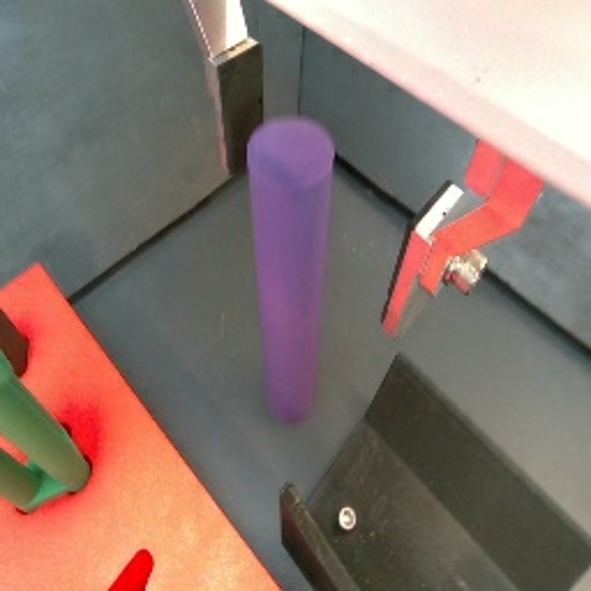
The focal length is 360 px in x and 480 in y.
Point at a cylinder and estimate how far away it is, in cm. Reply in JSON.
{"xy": [289, 158], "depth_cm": 13.1}
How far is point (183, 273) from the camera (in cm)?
30.2
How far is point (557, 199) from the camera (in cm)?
27.1
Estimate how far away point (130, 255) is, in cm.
31.0
